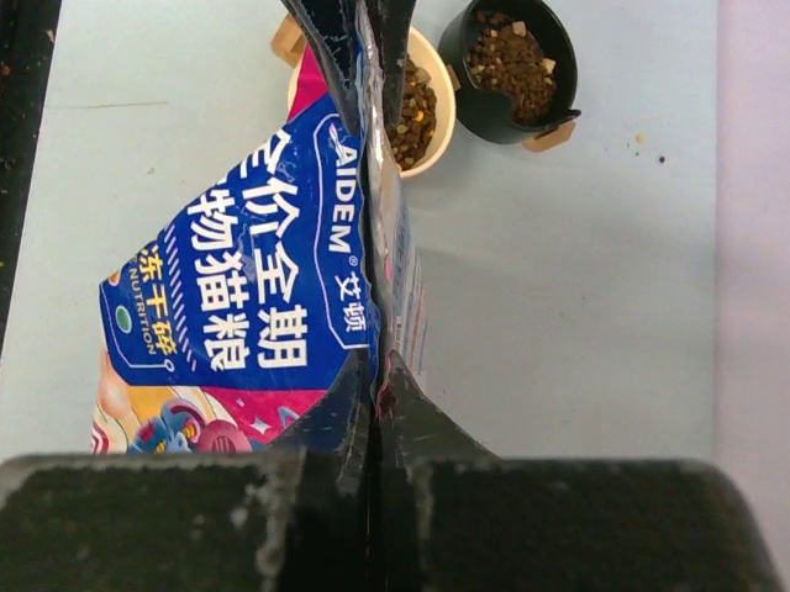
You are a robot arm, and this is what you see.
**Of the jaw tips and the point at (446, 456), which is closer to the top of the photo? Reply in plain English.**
The jaw tips are closer to the top edge than the point at (446, 456).

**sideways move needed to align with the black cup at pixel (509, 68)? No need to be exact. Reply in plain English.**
The arm's lateral step to align the jaws with the black cup at pixel (509, 68) is 12 centimetres right.

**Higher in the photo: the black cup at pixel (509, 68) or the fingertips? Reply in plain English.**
In the photo, the black cup at pixel (509, 68) appears higher than the fingertips.

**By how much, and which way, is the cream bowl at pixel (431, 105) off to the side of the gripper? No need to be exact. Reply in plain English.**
With respect to the gripper tips, the lateral displacement of the cream bowl at pixel (431, 105) is 4 centimetres right.

